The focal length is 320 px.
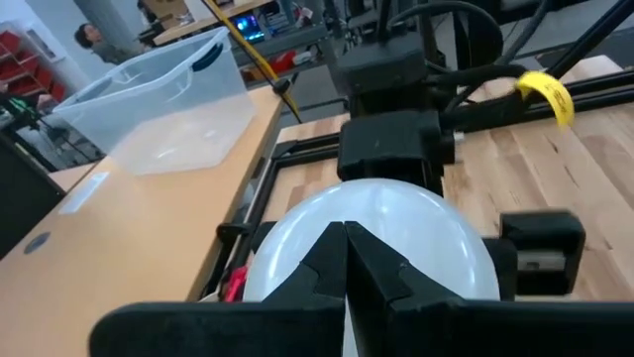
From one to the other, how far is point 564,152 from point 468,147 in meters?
0.14

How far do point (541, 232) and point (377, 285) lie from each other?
0.474ft

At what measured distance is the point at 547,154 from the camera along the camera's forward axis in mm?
488

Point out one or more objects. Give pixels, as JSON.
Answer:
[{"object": "dome", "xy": [397, 223]}]

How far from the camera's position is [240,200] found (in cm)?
61.8

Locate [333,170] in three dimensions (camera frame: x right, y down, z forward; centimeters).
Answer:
(2.7, -1.9, 62.9)

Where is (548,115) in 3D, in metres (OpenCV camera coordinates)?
(0.387, -0.109, 0.537)

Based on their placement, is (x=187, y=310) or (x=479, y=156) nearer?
(x=187, y=310)

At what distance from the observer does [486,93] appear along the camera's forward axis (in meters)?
0.62

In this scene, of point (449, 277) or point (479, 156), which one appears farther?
point (479, 156)

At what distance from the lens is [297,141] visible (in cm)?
71.7

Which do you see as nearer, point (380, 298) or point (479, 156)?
point (380, 298)

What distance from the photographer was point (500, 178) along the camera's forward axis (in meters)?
0.48

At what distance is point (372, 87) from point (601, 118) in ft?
1.69

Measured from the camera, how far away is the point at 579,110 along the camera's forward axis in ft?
1.72

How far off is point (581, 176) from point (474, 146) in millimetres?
155

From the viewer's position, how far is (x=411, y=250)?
9.9 centimetres

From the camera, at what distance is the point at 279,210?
600mm
